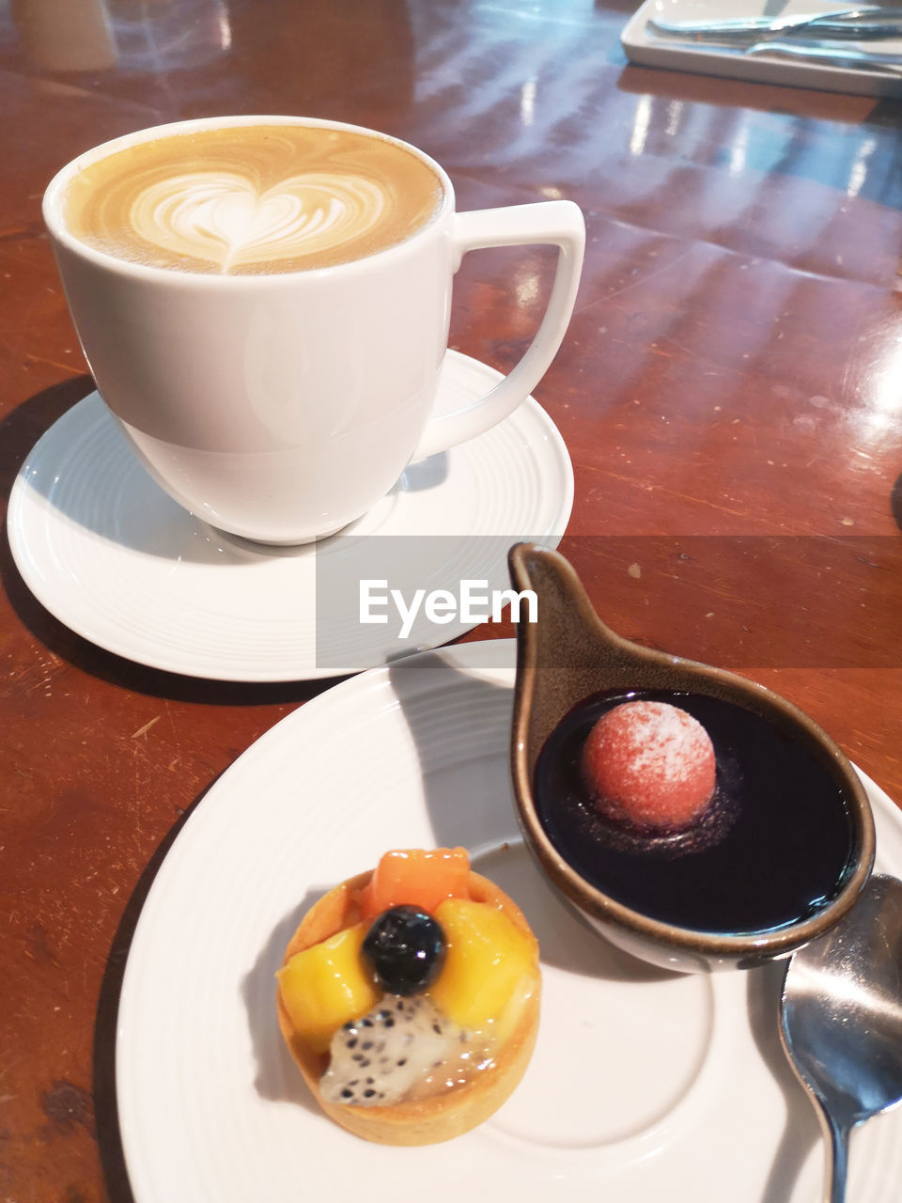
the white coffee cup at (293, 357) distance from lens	0.299 meters
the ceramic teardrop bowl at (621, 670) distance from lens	0.313 meters
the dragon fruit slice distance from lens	0.247 meters
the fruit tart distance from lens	0.256 meters
